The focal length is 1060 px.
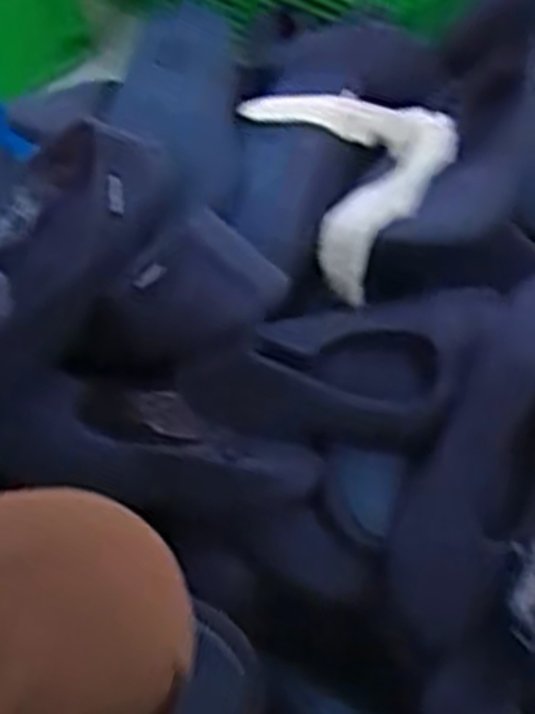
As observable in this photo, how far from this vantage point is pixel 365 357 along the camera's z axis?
0.755 metres

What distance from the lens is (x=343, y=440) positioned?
2.418ft

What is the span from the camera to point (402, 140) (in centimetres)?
78.3

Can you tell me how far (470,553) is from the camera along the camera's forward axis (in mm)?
701

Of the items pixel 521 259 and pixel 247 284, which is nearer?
pixel 247 284

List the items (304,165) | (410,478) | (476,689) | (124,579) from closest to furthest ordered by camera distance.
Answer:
(124,579)
(476,689)
(410,478)
(304,165)

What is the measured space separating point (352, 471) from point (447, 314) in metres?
0.129

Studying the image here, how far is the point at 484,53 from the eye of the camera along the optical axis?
0.897 m

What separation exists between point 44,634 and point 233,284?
1.103ft

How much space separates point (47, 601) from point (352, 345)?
39.7cm

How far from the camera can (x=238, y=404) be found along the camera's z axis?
0.733 metres

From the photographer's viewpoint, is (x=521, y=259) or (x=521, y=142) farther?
(x=521, y=142)

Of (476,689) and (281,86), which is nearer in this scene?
(476,689)

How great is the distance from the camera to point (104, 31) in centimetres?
137.9

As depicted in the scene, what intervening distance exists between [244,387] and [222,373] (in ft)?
0.057

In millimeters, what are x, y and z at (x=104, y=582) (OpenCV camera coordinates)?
(-63, 87, 402)

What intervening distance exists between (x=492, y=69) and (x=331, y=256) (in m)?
0.242

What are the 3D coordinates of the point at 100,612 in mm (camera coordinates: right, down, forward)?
(-64, 97, 398)

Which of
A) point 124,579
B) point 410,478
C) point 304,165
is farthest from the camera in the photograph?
point 304,165

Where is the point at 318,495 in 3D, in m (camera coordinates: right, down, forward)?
(0.035, 0.096, 0.725)

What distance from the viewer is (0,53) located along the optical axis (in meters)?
1.240

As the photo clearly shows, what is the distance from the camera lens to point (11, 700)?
37.8 cm

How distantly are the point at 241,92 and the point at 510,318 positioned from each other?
297mm
